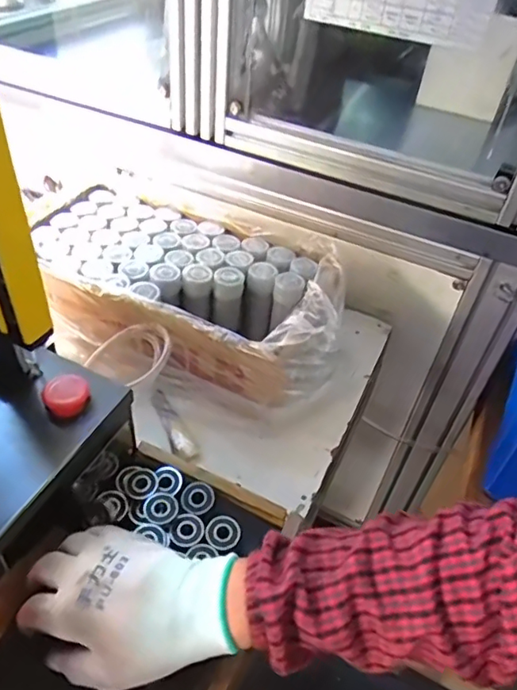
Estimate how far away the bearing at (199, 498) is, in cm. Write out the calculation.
Endpoints: (180, 498), (215, 498)
True size ≈ 3.3 cm
Apparent size = 215 − 180 = 35 px
Focal length ≈ 540 px
Depth = focal length × true size / apparent size = 540 × 3.3 / 35 = 50.9 cm
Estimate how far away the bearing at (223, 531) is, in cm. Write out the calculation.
Endpoints: (204, 533), (241, 533)
True size ≈ 3.4 cm
Apparent size = 241 − 204 = 37 px
Depth = focal length × true size / apparent size = 540 × 3.4 / 37 = 49.6 cm
